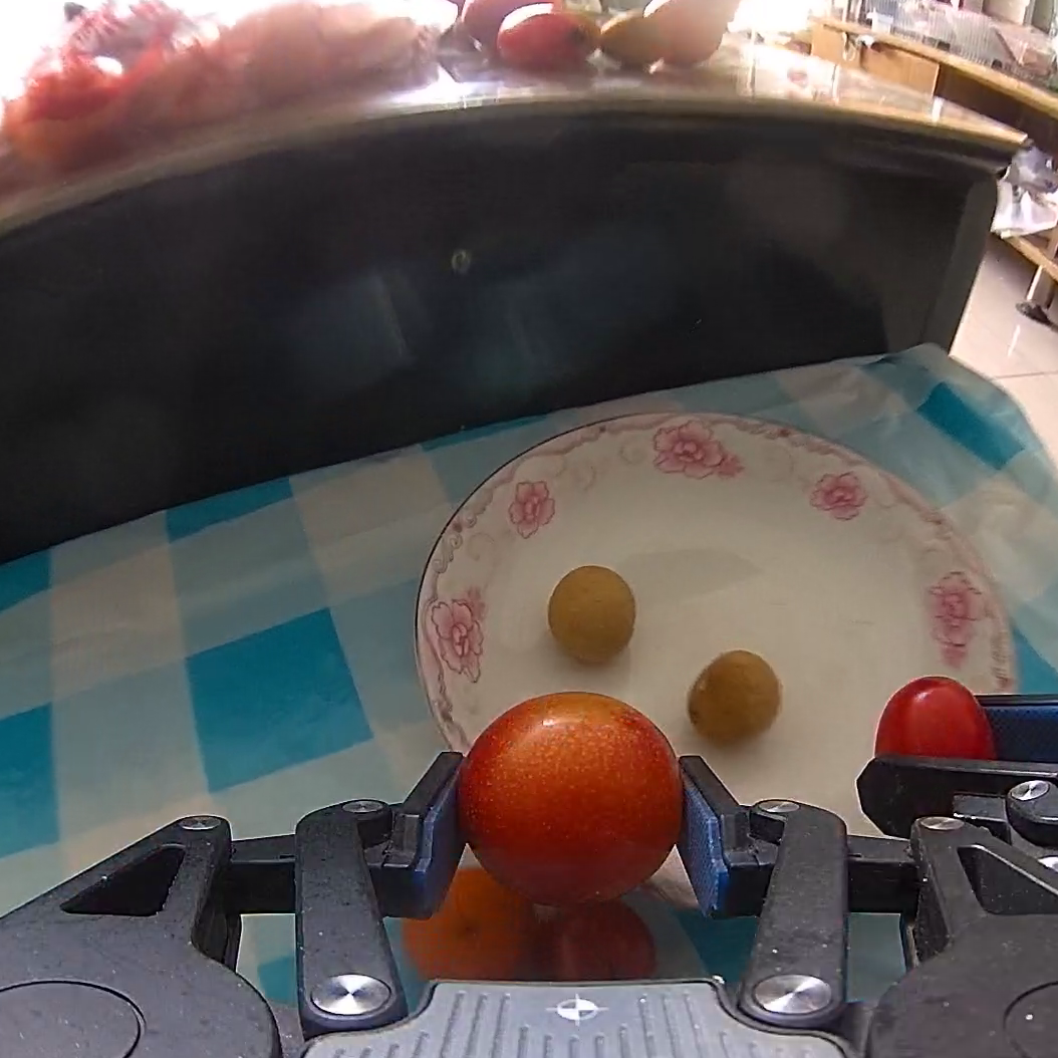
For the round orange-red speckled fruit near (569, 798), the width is 38 mm.
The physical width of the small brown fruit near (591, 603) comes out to 25 mm.
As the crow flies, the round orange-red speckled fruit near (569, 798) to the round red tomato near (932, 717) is 82 mm.
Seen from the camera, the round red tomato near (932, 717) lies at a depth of 146 mm.
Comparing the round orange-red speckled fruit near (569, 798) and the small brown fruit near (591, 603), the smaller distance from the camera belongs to the round orange-red speckled fruit.
